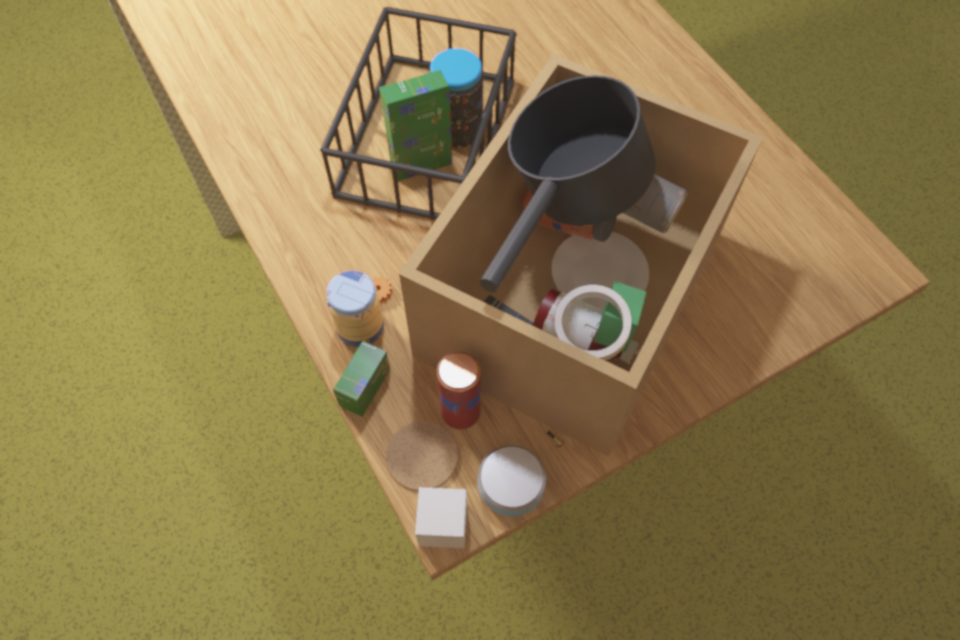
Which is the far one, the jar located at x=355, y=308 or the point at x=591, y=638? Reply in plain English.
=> Of the jar located at x=355, y=308 and the point at x=591, y=638, the one sitting further away is the point at x=591, y=638.
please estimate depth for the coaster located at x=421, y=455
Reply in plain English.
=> By my estimate, the coaster located at x=421, y=455 is 43.2 inches from the camera.
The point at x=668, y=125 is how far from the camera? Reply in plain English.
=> The camera sees the point at x=668, y=125 at a depth of 44.2 inches.
